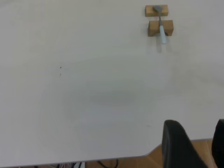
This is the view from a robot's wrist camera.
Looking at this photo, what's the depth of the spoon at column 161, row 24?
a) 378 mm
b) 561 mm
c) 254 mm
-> b) 561 mm
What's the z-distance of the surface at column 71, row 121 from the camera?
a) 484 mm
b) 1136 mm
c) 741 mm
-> a) 484 mm
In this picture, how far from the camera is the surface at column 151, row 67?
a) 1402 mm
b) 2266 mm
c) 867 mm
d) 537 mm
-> d) 537 mm
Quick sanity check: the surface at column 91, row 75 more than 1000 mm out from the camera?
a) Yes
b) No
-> b) No
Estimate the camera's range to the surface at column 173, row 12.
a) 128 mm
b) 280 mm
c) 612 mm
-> c) 612 mm
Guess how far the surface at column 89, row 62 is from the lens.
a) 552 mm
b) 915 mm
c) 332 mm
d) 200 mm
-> a) 552 mm
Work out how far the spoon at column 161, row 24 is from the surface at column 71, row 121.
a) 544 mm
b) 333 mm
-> b) 333 mm
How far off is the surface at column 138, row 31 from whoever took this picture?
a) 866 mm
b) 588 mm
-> b) 588 mm
